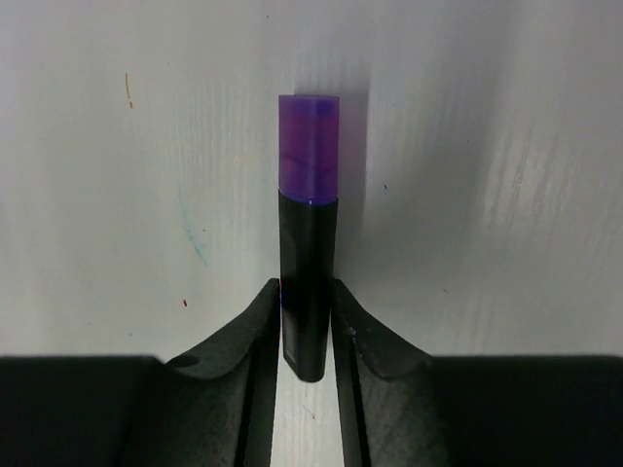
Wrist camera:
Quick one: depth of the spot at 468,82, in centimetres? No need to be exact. ~11 centimetres.
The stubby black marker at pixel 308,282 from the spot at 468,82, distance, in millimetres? ~81 millimetres.
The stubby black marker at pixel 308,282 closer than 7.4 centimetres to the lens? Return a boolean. False
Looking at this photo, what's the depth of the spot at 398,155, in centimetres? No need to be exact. ~13 centimetres.
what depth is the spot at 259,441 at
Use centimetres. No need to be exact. ~9 centimetres.
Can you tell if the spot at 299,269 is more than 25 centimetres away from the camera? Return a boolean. False
